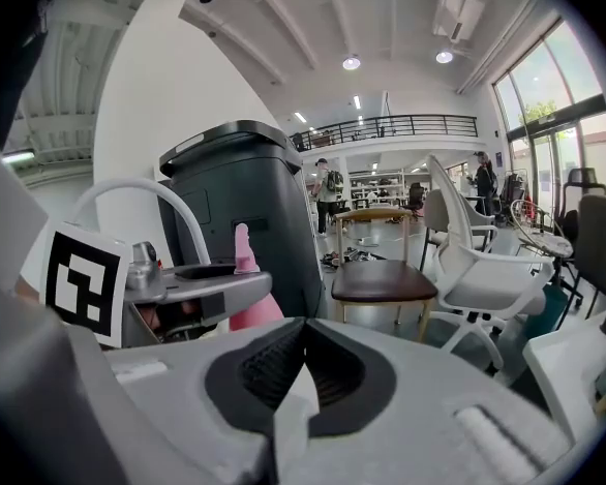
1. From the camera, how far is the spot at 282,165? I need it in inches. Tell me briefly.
The spot at 282,165 appears at a camera distance of 19.5 inches.
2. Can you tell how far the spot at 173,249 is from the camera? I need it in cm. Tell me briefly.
The camera sees the spot at 173,249 at a depth of 56.1 centimetres.
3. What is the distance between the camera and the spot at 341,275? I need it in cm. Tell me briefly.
The distance between the lens and the spot at 341,275 is 67.9 centimetres.
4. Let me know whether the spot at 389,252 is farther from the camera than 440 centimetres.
no
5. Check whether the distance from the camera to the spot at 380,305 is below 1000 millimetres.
yes
